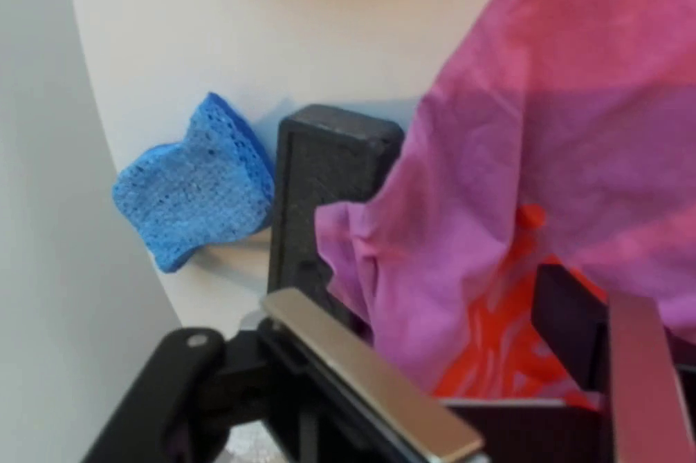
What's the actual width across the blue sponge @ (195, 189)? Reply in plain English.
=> About 6.3 cm.
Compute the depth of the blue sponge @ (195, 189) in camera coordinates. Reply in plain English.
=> It's about 27.4 cm away.
